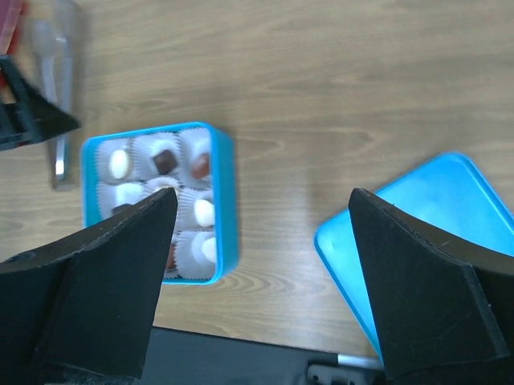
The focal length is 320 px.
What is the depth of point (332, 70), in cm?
36.9
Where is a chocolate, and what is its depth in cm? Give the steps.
Pixel: (165, 160)
Edge pixels: (157, 167), (175, 156)
Span in pixels = √((175 − 157)² + (167 − 156)²) = 21 px
Actual span ≈ 2.8 cm
Distance from the camera = focal length × actual span ÷ span in pixels = 320 × 2.8 ÷ 21 = 42.7 cm
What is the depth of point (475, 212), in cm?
32.2
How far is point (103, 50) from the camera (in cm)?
46.5
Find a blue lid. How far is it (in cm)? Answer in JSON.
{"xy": [445, 192], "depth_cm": 33.1}
